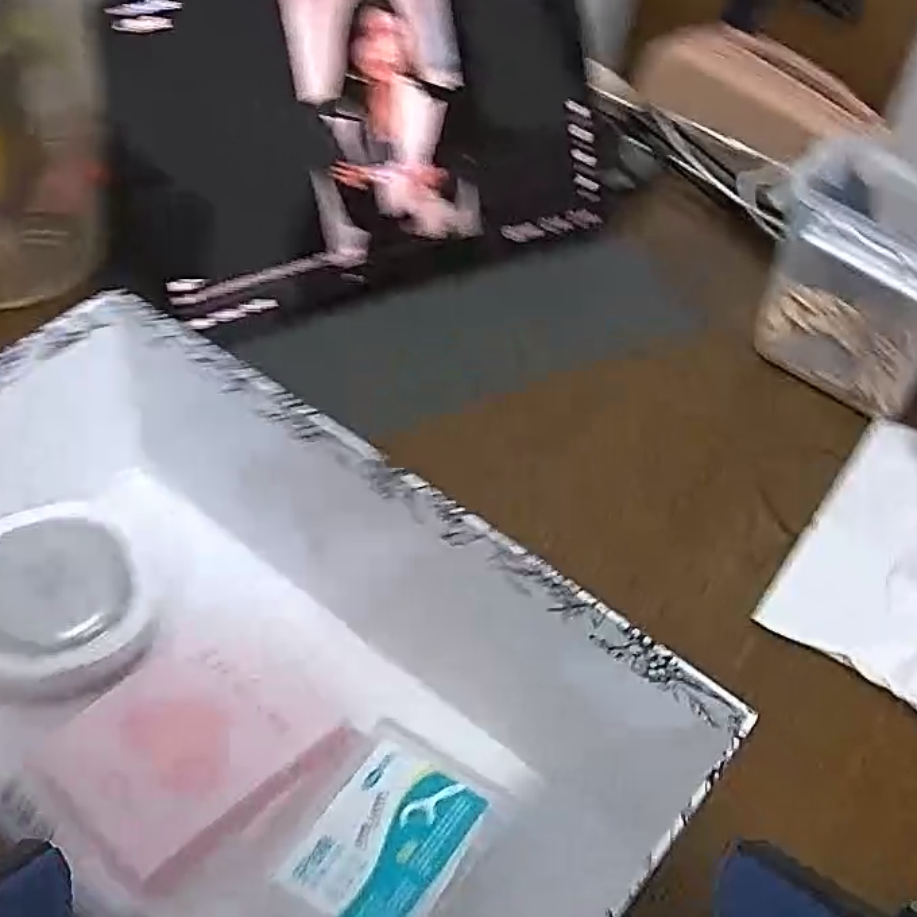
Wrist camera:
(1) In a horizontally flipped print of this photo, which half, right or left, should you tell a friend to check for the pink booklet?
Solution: Right
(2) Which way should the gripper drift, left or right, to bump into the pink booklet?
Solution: Left
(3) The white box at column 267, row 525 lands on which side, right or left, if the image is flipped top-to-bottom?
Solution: Left
